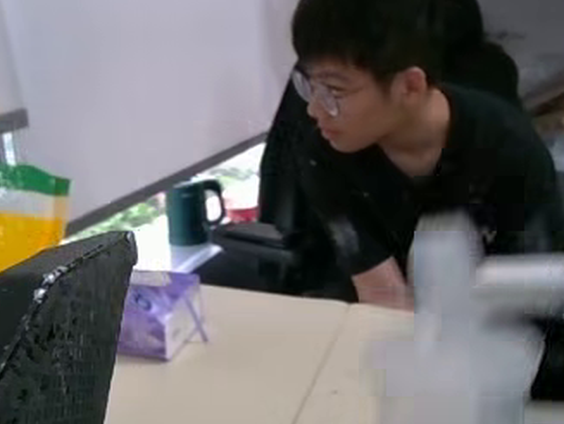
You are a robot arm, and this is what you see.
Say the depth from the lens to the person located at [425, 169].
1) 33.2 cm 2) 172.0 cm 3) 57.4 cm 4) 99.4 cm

4

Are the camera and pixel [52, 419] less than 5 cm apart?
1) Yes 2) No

2

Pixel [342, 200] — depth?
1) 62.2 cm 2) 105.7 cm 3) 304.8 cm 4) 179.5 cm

2

